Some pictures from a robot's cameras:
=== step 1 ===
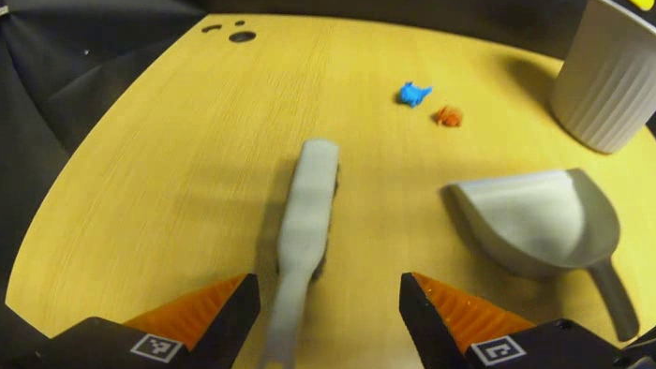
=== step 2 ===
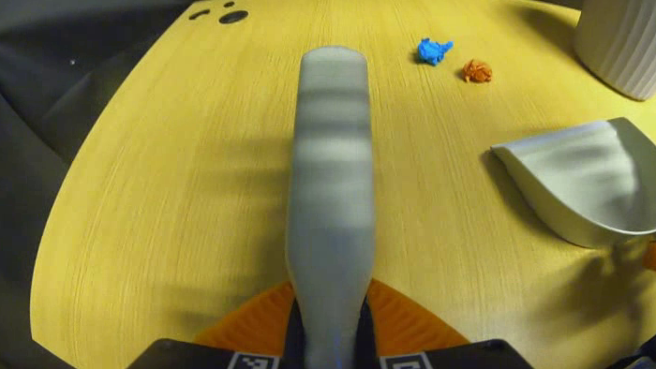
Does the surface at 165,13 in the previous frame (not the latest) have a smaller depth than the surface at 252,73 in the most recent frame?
No

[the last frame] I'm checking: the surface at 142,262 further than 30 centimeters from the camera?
No

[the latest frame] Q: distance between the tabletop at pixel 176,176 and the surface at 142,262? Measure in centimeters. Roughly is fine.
10

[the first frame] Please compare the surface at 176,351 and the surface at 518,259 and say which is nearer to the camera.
surface at 176,351

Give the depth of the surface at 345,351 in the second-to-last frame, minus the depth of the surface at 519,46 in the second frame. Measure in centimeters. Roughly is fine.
-14

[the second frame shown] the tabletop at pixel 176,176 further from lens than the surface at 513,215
Yes

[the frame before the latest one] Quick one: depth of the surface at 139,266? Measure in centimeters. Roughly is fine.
24

